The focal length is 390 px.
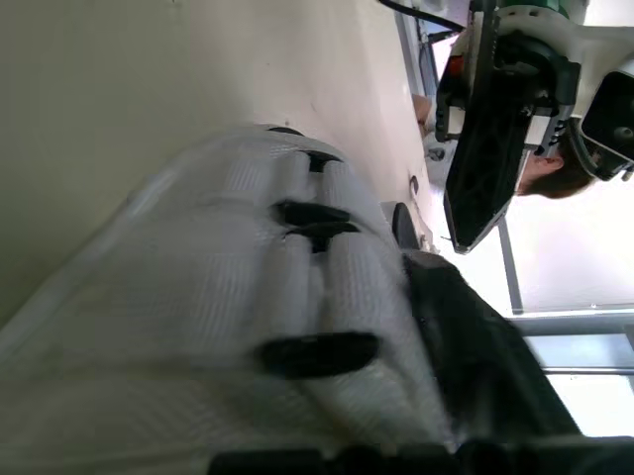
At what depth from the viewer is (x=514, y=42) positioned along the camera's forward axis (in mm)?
176

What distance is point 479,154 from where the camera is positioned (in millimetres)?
184

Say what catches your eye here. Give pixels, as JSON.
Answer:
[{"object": "white strap", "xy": [247, 297]}]

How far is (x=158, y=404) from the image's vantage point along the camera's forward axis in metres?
0.07

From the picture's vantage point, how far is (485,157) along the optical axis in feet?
0.60

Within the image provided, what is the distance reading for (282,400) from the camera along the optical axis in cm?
6.7

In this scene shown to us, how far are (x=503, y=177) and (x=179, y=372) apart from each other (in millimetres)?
168

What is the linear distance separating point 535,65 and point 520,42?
0.51 inches

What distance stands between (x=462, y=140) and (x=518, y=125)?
2.6 centimetres

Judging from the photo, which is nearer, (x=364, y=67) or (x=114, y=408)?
(x=114, y=408)

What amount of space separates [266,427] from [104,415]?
28 mm

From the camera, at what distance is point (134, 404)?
0.07 m

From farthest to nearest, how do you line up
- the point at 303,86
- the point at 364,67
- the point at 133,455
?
the point at 364,67, the point at 303,86, the point at 133,455

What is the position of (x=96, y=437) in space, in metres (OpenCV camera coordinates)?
(-0.037, 0.033, 0.064)

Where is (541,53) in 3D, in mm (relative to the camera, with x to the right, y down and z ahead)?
(101, -83, 173)

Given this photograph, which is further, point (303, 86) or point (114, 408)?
point (303, 86)

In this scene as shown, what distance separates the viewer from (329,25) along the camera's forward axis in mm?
305

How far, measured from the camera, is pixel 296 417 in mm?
65
